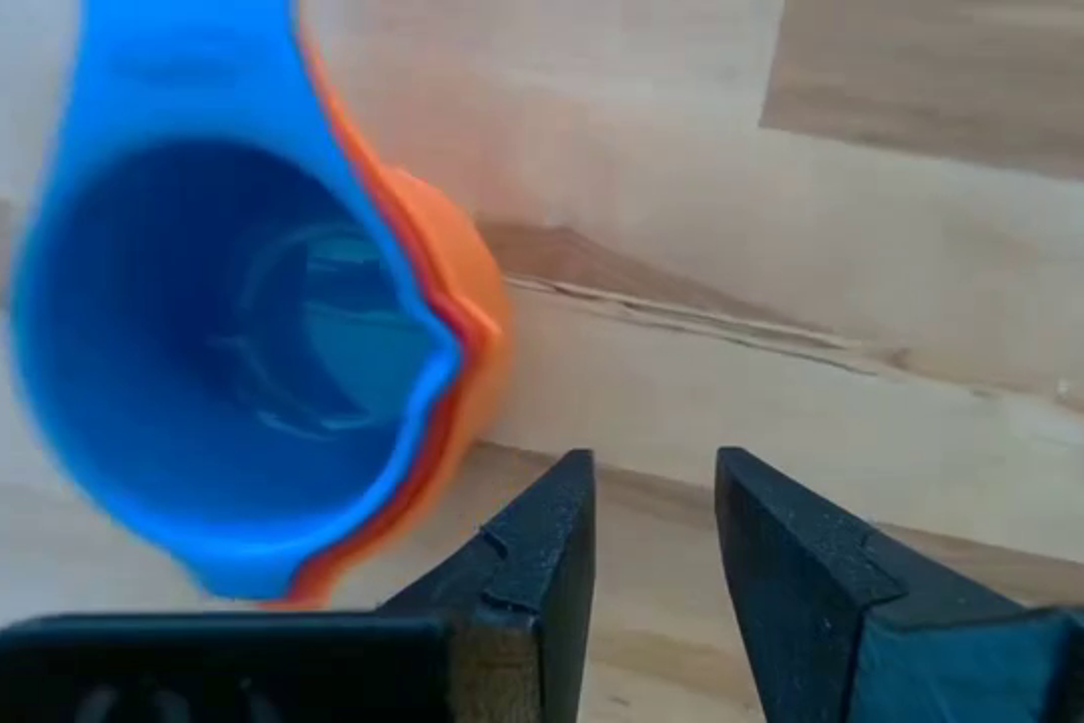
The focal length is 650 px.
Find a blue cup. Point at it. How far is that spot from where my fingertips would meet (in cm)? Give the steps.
Where the fingertips would meet: at (663, 473), depth ~ 10.9 cm
Blue cup: at (227, 342), depth ~ 15.5 cm
Forward = object depth - fingertip depth = 15.5 - 10.9 = 4.6 cm
Right of the fingertips ~ -10.0 cm
Down from the fingertips ~ -2.3 cm
Total distance = sqrt(forward**2 + right**2 + down**2) = sqrt(4.6**2 + (-10.0)**2 + (-2.3)**2) = 11.2 cm
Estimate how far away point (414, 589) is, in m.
0.062
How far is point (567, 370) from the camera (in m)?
0.165
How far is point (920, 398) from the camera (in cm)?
15.7
